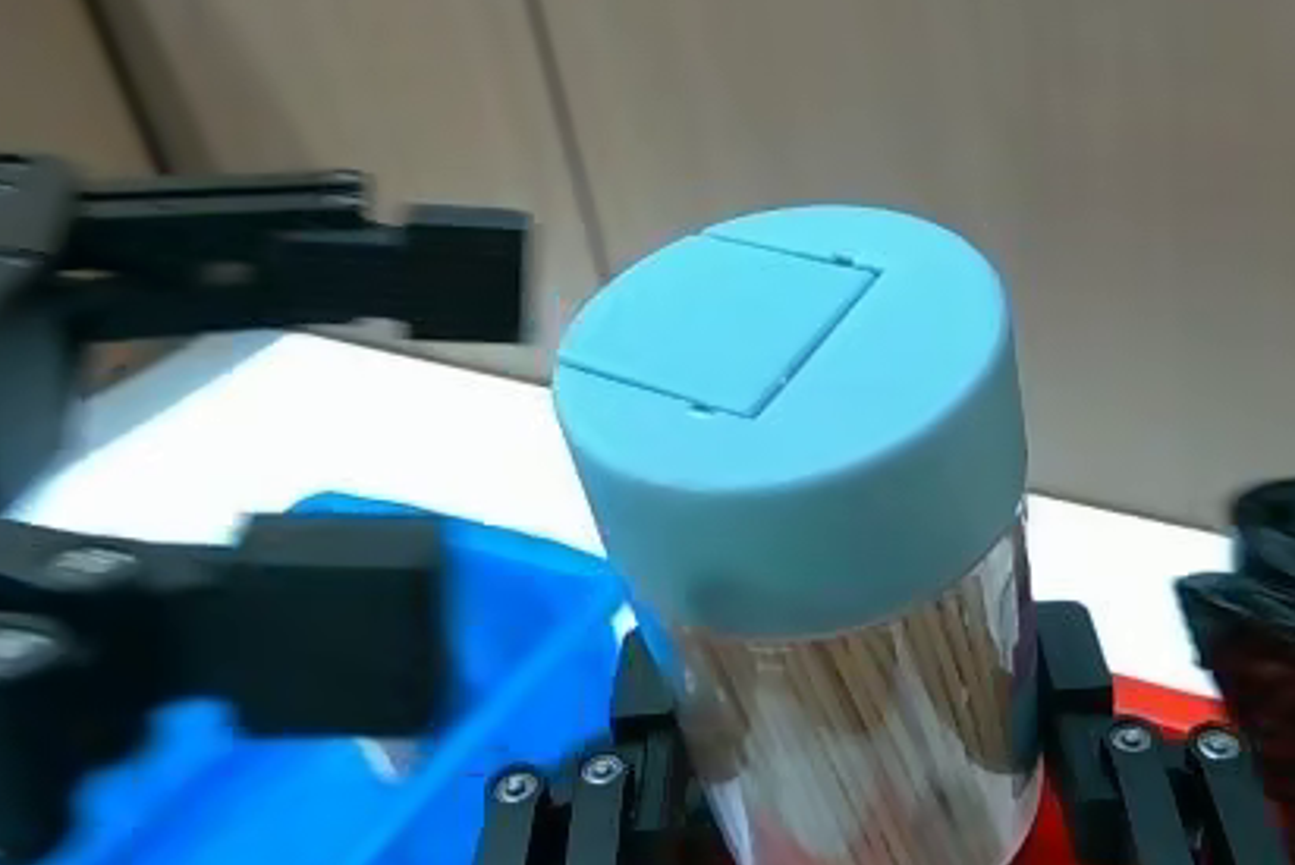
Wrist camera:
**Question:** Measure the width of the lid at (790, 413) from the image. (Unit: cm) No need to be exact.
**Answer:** 4 centimetres

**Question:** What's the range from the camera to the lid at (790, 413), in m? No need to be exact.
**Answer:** 0.11 metres

